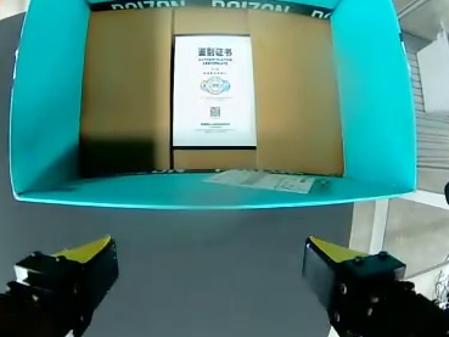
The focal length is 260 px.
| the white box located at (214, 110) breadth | 11.2 cm. |
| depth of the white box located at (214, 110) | 34.8 cm. |
